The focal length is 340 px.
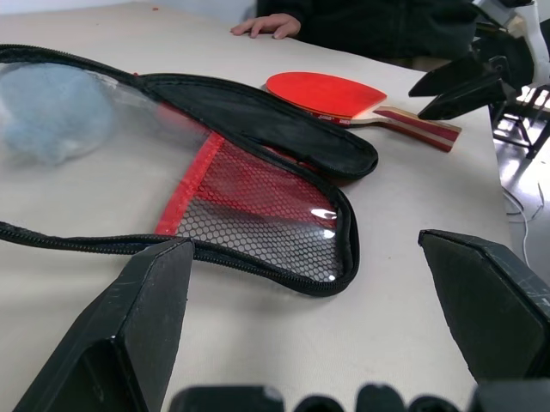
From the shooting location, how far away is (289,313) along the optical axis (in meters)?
0.165

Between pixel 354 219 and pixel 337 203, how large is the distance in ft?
0.066

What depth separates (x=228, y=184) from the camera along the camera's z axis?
228mm

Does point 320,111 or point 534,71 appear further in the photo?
point 320,111

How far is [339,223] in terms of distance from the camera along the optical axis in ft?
0.724

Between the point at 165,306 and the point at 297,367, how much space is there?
8.8cm

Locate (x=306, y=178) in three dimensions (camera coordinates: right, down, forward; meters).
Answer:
(0.022, -0.022, 0.251)

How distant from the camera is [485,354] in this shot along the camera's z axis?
0.242 ft

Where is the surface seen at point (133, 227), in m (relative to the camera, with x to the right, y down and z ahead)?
(-0.082, 0.010, 0.192)

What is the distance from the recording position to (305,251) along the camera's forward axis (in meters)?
0.198

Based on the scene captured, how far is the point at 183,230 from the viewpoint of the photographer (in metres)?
0.185

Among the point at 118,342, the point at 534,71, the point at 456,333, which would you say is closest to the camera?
the point at 118,342

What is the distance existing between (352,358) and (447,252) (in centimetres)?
8.5

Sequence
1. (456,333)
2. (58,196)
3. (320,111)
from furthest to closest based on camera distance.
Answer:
(320,111), (58,196), (456,333)

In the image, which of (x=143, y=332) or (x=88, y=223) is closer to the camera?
(x=143, y=332)

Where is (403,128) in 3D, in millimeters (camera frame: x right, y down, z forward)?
(136, -88, 364)

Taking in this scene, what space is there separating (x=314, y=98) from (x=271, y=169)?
0.191m

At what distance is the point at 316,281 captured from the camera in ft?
0.566

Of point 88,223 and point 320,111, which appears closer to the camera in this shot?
point 88,223

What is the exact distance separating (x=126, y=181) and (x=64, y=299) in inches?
3.74

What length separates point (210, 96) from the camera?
1.127 ft

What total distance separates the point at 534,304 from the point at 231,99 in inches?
13.00

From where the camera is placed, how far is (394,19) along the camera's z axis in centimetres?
75.8
